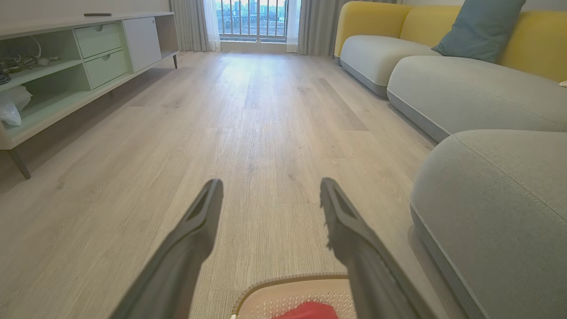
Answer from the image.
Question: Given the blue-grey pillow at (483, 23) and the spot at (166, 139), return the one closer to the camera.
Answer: The nearer one is the spot at (166, 139).

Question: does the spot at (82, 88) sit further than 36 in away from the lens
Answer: Yes.

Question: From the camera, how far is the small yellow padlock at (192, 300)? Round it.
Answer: This image doesn't seem to have a small yellow padlock in it.

